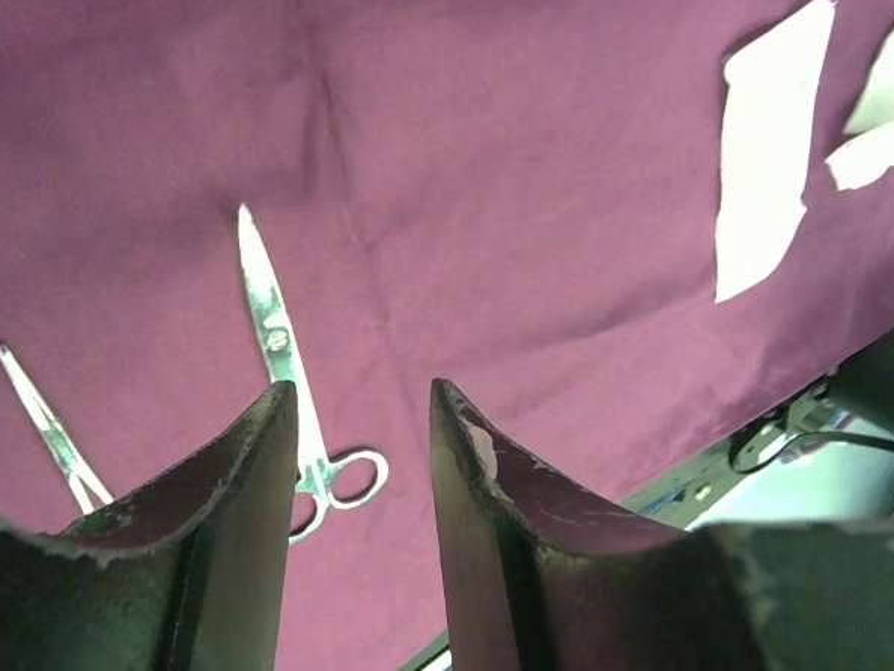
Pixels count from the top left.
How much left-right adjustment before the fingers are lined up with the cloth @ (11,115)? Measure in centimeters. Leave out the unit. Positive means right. -7.5
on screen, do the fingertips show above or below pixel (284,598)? Above
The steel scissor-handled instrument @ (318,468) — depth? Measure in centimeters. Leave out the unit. 23.3
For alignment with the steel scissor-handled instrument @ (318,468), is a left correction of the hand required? Yes
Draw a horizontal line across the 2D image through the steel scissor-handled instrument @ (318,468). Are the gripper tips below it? No
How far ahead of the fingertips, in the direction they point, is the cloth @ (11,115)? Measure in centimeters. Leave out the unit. 4.0
